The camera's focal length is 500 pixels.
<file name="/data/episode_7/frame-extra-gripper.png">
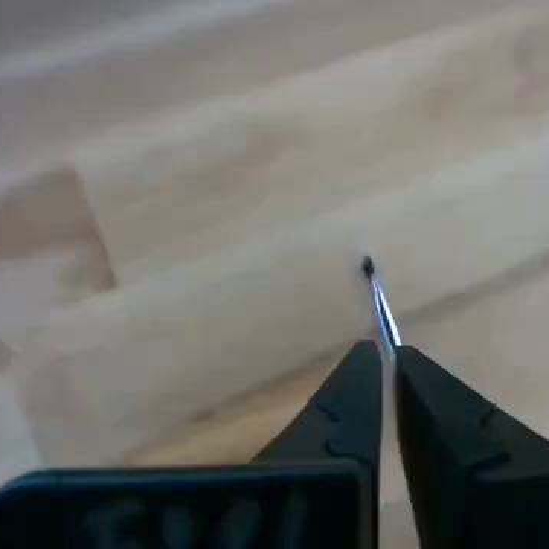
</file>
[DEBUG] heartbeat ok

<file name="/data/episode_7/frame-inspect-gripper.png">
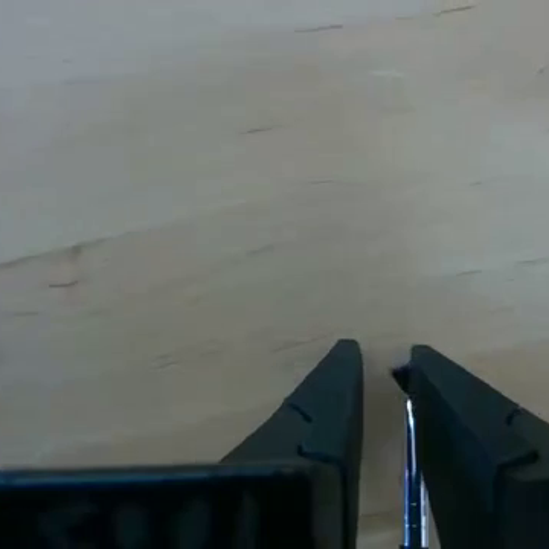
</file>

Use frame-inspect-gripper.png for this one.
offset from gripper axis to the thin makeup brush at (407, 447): Right: 3 mm and down: 13 mm.
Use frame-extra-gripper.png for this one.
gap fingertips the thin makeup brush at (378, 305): 41 mm.
